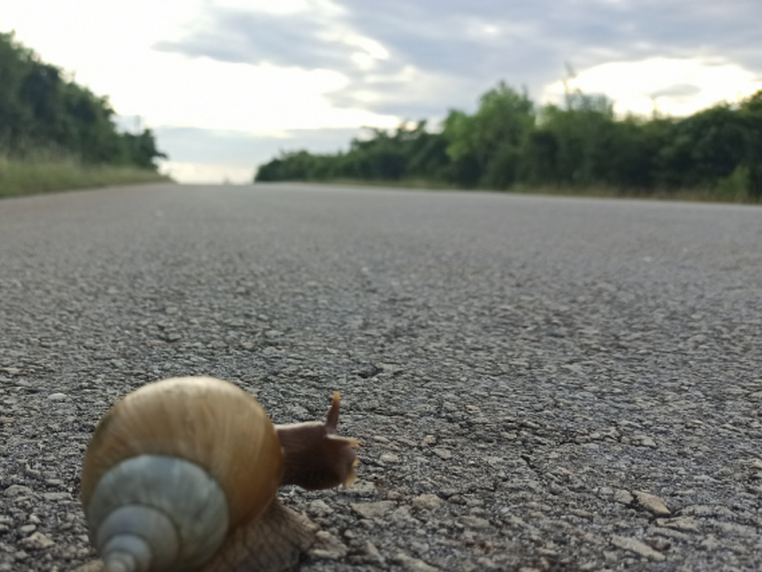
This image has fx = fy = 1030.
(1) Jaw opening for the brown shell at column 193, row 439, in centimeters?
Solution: Something like 5.0 cm.
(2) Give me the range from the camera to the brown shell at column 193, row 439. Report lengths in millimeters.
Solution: 270 mm.
